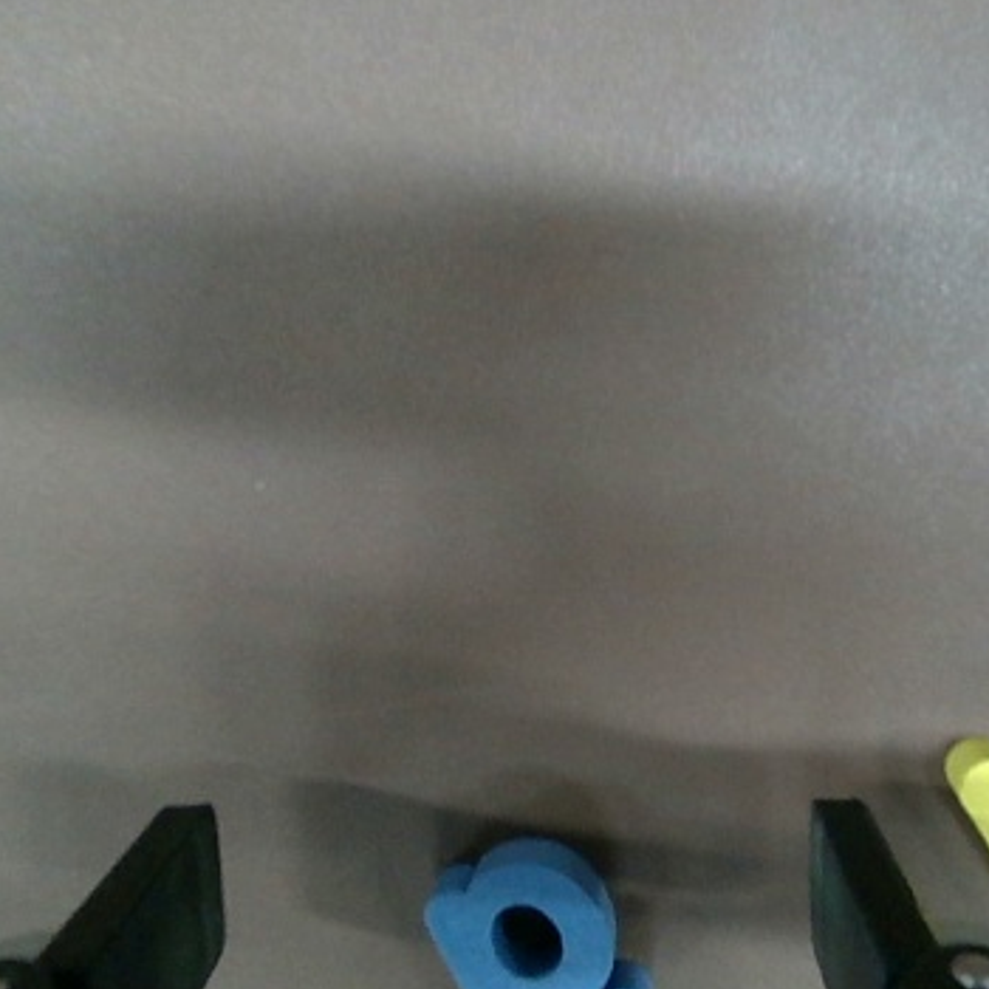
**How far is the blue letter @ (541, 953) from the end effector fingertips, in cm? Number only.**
1.8

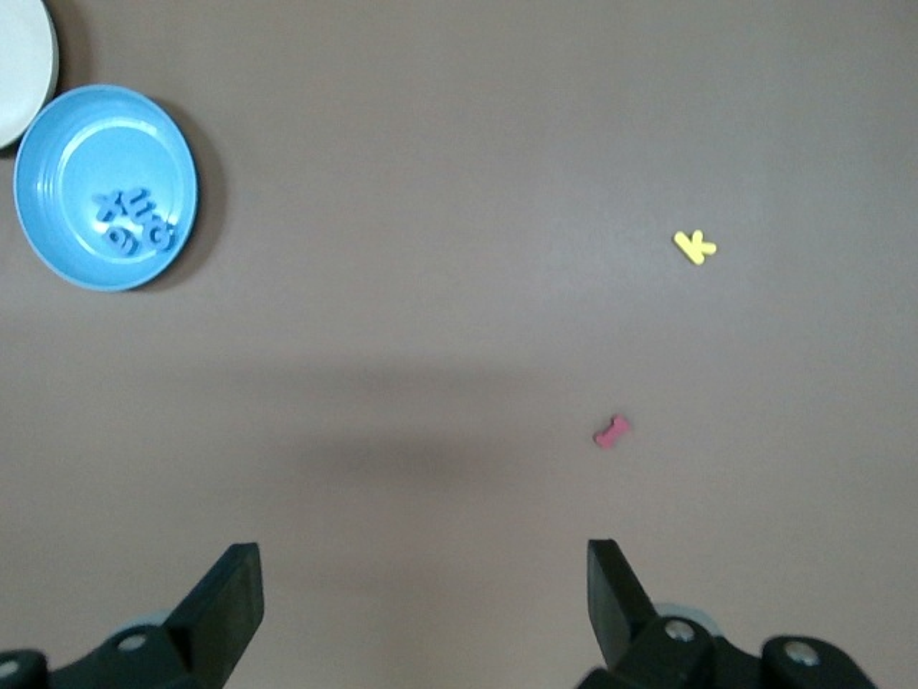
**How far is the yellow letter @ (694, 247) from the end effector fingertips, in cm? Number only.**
41.8

